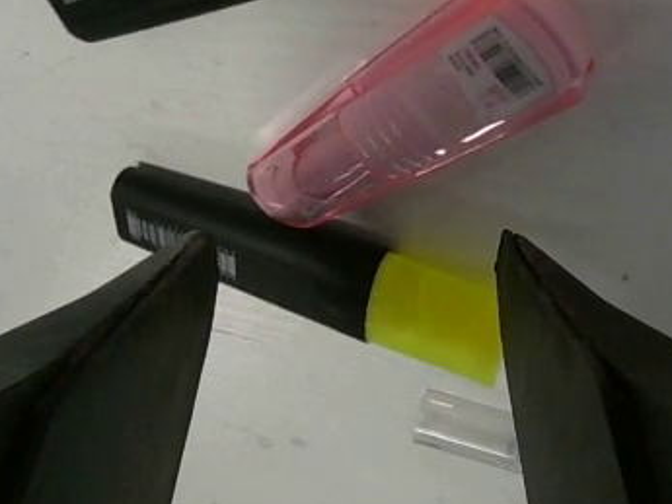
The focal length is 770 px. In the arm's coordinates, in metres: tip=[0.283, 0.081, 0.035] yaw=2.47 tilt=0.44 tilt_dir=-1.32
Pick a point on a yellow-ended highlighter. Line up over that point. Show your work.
Yellow-ended highlighter: at (330, 273)
Spot straight below the gripper: (386, 202)
Error right in the image ≈ -0.013 m
Error up in the image ≈ -0.023 m
Image right, in the arm's axes = (cos(yaw), sin(yaw)) = (cos(2.47), sin(2.47)) = (-0.783, 0.622)
Image up, in the arm's axes = (-sin(yaw), cos(yaw)) = (-0.622, -0.783)
Move = error right × image right + error up × image up = -0.013 × (-0.783, 0.622) + (-0.023) × (-0.622, -0.783) = (0.024, 0.010) m
Goal = tip + move = (0.283, 0.081) + (0.024, 0.010) = (0.307, 0.091) m
Length of the move = √(0.024² + 0.010²) = 0.026 m
Already lined up (within 0.02 m)? 0.026 ≥ 0.02, so no
